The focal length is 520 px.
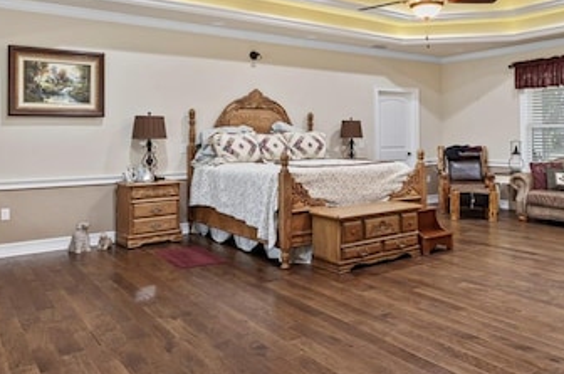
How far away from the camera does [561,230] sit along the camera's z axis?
6035mm

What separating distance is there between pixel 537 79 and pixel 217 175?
190 inches

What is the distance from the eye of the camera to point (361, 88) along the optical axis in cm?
747

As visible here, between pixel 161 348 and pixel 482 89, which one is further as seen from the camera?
pixel 482 89

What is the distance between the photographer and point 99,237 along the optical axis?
5379 mm

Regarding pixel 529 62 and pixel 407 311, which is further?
pixel 529 62

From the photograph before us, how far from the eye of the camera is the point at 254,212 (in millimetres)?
4744

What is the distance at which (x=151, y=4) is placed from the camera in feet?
16.8

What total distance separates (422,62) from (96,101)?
5.19 metres

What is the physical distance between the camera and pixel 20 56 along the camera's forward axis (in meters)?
4.96

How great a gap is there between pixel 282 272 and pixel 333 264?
16.7 inches

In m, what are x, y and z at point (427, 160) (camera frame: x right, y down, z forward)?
(2.39, -0.46, 8.36)

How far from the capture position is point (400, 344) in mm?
2845

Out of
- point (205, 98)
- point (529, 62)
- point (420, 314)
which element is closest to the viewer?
point (420, 314)

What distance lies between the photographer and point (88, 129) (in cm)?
538

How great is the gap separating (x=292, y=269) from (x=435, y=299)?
4.32 ft

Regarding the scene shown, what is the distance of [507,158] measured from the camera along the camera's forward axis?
25.1 ft

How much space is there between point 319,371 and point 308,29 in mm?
4698

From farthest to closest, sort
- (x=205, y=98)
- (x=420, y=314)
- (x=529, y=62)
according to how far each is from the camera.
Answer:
(x=529, y=62) > (x=205, y=98) > (x=420, y=314)

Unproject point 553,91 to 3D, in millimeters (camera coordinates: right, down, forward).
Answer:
(3835, -1361, 7044)

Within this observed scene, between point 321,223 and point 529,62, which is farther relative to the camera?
point 529,62

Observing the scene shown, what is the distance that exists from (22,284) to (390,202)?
3.23 metres

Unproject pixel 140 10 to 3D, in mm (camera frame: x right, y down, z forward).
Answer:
(-1484, -1864, 5328)
